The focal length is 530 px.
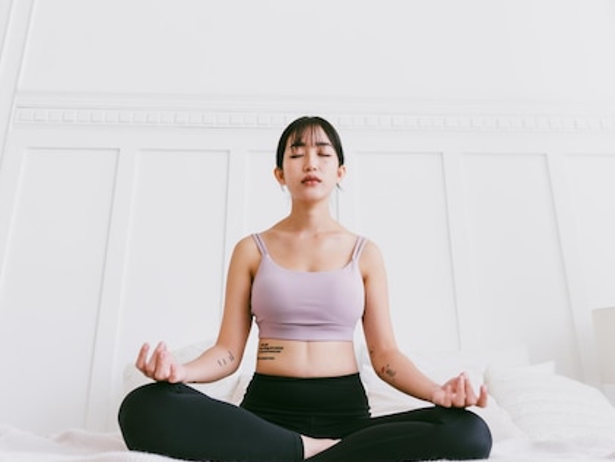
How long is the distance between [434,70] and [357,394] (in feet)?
6.87

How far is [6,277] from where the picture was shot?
238 cm

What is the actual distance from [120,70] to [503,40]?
2078 mm

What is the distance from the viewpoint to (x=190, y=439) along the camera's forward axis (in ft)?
3.07

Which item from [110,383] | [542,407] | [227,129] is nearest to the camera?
[542,407]

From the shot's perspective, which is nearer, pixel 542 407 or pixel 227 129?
pixel 542 407

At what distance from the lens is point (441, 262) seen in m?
2.49

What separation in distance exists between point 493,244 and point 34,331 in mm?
2109

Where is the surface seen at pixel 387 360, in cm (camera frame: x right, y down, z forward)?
(20, 32, 133)

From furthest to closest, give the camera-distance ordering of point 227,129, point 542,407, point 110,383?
point 227,129 > point 110,383 > point 542,407

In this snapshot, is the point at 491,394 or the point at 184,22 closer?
the point at 491,394

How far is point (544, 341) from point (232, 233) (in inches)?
59.2

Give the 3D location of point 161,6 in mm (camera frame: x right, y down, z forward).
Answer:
(-802, -1234, 2892)

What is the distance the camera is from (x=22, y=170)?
2558 mm

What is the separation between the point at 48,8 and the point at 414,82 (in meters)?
2.02

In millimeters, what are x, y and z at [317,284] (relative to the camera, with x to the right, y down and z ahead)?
(26, 134, 1333)

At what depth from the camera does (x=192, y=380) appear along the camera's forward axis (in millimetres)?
1164

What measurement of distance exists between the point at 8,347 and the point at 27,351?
84 mm

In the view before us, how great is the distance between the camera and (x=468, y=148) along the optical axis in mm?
2688

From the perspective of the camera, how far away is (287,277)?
1.35 meters

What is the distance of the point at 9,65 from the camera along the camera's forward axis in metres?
2.72

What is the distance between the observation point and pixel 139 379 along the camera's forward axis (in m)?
1.88

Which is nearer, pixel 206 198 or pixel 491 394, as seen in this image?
pixel 491 394
